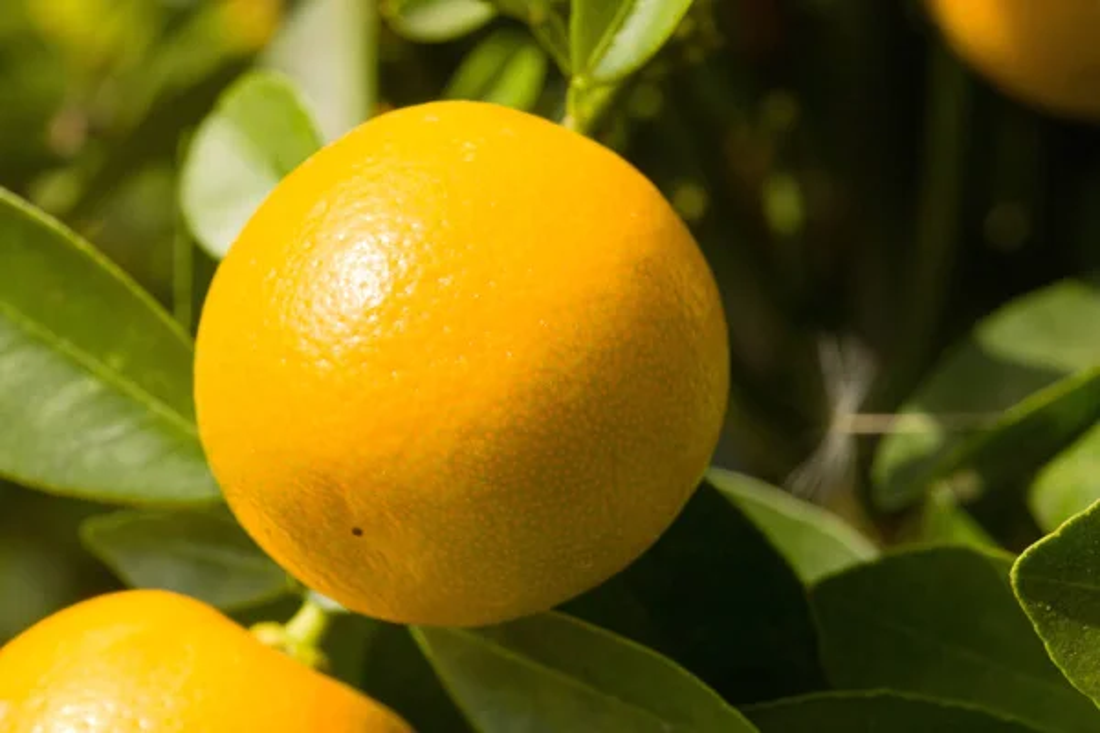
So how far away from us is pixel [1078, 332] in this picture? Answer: Approx. 0.263 meters.
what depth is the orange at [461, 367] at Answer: Approx. 0.185 meters.
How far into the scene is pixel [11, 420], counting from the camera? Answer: Approx. 0.218 meters.
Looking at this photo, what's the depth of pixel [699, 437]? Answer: Approx. 0.195 meters.
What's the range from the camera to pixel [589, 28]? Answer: Approx. 0.209 meters.
